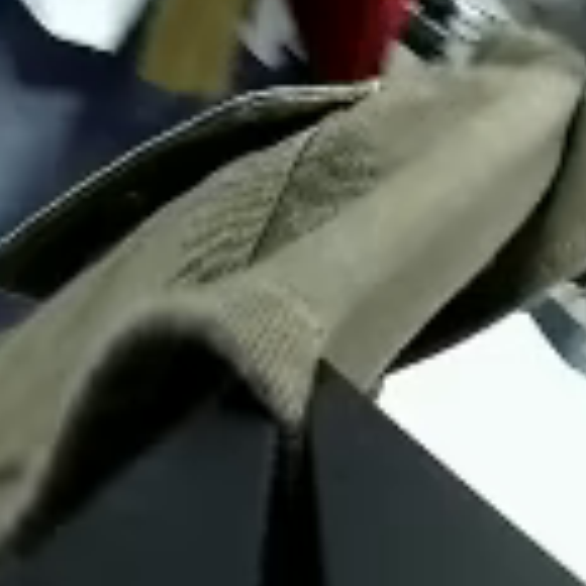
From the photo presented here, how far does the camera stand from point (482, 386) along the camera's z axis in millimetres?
1035

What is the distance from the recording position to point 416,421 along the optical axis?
968 mm

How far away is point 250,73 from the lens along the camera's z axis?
124.1 centimetres

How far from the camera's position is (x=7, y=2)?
3.868 ft

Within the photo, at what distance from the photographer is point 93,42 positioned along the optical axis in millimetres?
1161

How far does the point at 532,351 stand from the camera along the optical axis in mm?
1100

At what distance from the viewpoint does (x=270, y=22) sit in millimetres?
1230
